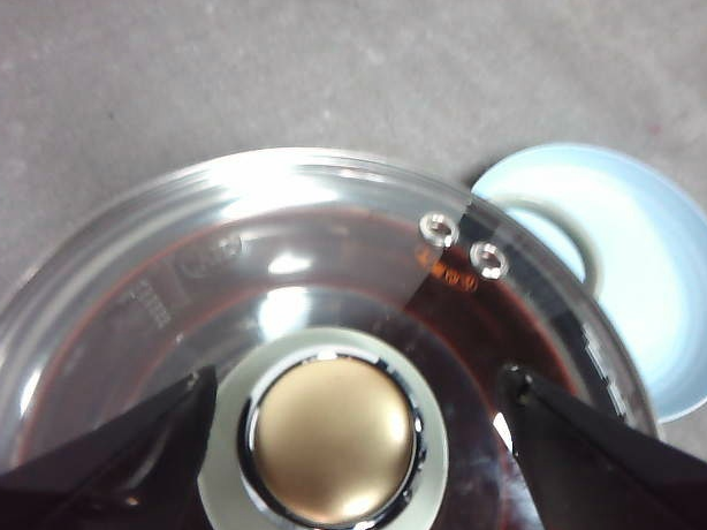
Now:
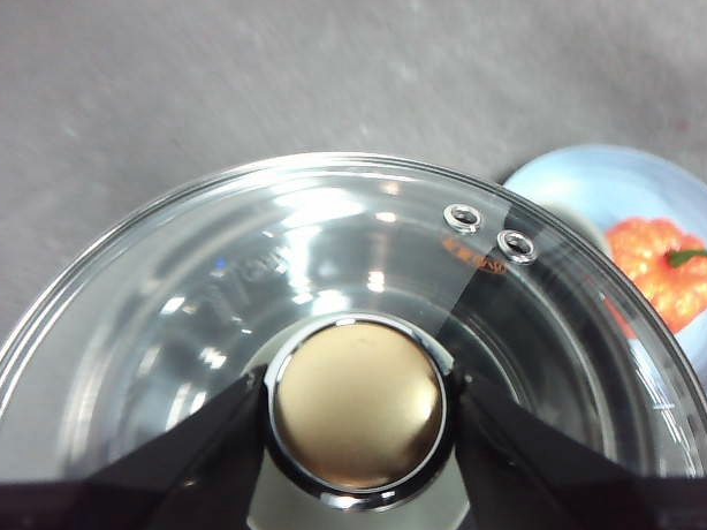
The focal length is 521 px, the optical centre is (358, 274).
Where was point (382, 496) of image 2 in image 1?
moved
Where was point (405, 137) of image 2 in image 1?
[371, 125]
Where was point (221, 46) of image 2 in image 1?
[168, 12]
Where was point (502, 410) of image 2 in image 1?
on the gripper
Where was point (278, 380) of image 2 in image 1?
moved
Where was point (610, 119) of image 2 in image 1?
[584, 118]
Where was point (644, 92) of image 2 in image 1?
[617, 92]
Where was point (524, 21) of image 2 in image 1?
[497, 10]
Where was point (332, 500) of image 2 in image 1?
moved
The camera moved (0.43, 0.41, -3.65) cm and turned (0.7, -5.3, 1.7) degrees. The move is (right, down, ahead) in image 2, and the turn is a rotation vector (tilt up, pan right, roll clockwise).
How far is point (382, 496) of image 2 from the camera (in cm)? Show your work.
In image 1: it moved, so can't triangulate
Estimated depth ≈ 10.2 cm
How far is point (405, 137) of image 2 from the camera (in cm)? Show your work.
In image 1: (371, 125)
Lens distortion: small
With the camera's turn undone = (371, 125) rotated by (-0.7, 5.3, -1.7) degrees = (415, 130)
Parallax in x = 415 - 405 = 10 px
Pixels from centre = 415 - 358 = 57 px
Depth = (focal length × move right - pixels from centre × move ahead) / parallax = (521 × 0.43 - 57 × (-3.65)) / 10 = (224.03 - (-208.05)) / 10 = 432.08 / 10 = 43.2 cm
